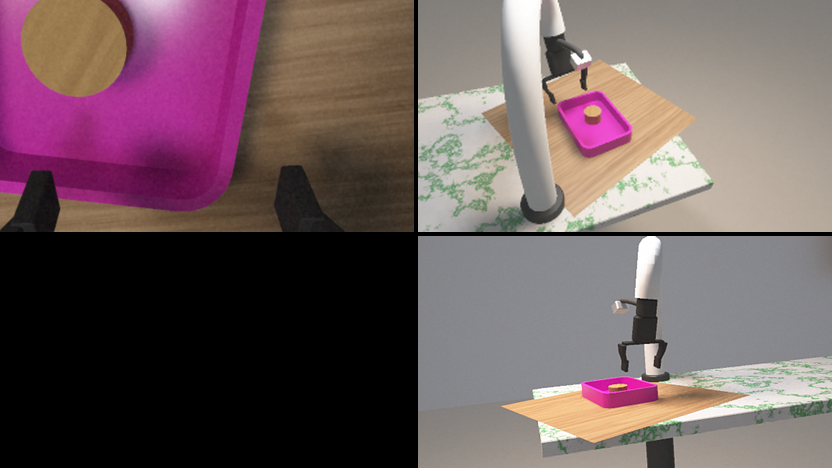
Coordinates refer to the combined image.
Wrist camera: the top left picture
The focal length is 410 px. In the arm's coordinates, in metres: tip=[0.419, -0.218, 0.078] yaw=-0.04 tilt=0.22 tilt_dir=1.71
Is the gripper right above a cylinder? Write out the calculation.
Cylinder: pixel (77, 40)
Going straight down, the gripper lands at: (170, 121)
Error right in the image ≈ -0.040 m
Error up in the image ≈ 0.051 m
Image right, in the arm's axes = (cos(yaw), sin(yaw)) = (cos(-0.04), sin(-0.04)) = (0.999, -0.040)
Image up, in the arm's axes = (-sin(yaw), cos(yaw)) = (0.040, 0.999)
Move = error right × image right + error up × image up = -0.040 × (0.999, -0.040) + 0.051 × (0.040, 0.999) = (-0.038, 0.053) m
Goal = tip + move = (0.419, -0.218) + (-0.038, 0.053) = (0.381, -0.165) m
Distance to move = √((-0.038)² + 0.053²) = 0.065 m
Lined up (within 0.02 m)? 0.065 ≥ 0.02, so no
